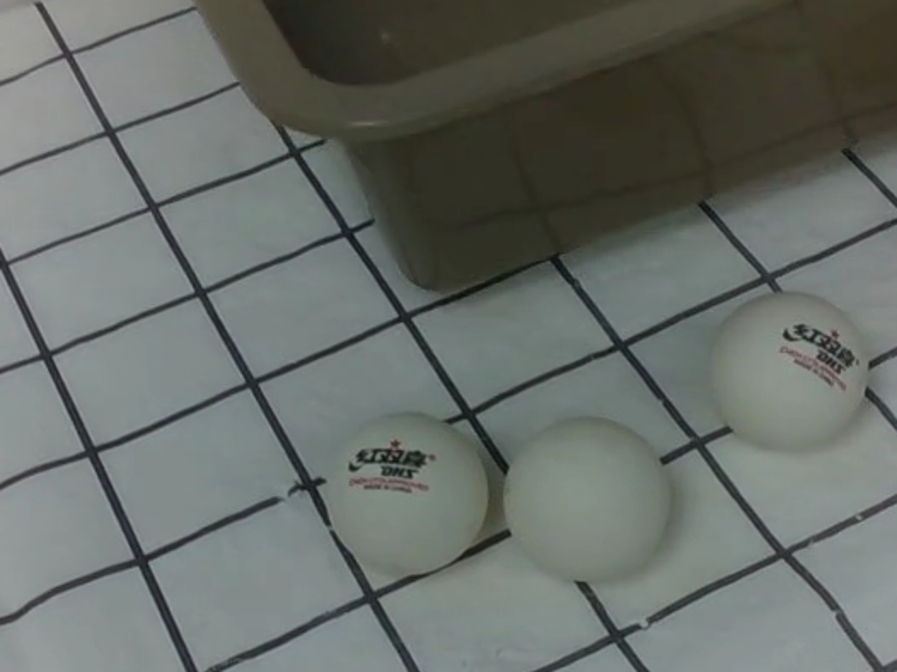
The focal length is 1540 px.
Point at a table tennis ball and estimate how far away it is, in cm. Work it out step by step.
Position in the image: (790, 357)
Edge pixels: (790, 294), (790, 451)
Span in pixels = 451 − 294 = 157 px
True span ≈ 3.9 cm
Depth = focal length × true span / span in pixels = 1540 × 3.9 / 157 = 38.3 cm
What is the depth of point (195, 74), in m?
0.503
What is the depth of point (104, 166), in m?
0.481
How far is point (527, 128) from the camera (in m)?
0.361
